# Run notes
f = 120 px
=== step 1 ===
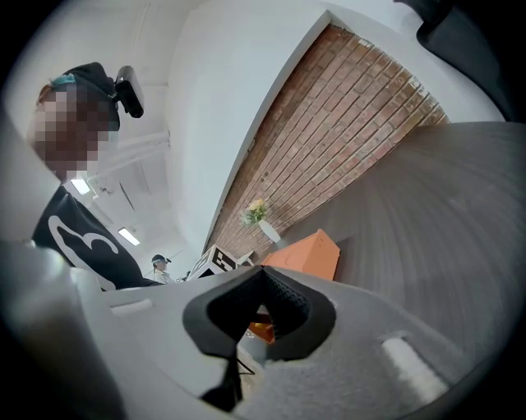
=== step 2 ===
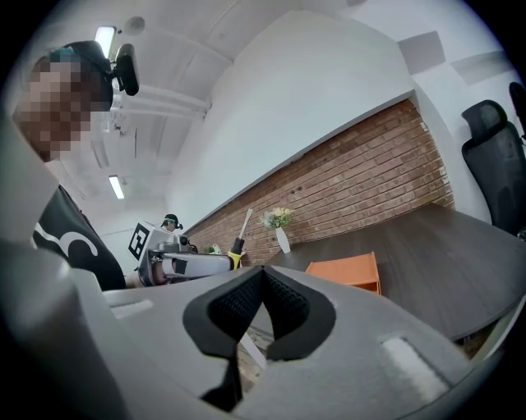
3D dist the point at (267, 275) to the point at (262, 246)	135 centimeters
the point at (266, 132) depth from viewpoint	95 centimeters
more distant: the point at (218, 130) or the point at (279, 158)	The point at (218, 130)
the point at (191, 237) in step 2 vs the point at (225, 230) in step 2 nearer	The point at (225, 230) in step 2
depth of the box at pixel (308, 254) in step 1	22 centimeters
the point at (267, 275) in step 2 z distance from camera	9 centimeters
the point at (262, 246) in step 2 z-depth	139 centimeters
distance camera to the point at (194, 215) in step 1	214 centimeters
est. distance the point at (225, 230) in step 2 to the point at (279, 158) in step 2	133 centimeters
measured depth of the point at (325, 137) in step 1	59 centimeters
